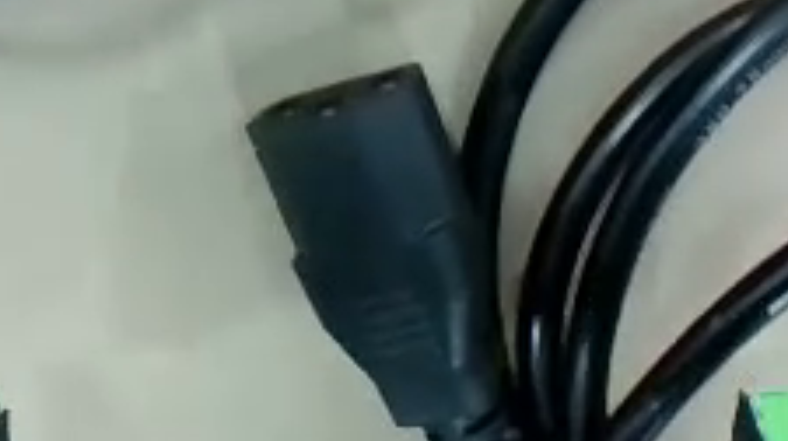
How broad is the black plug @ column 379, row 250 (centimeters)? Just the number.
2
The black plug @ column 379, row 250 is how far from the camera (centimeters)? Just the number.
15
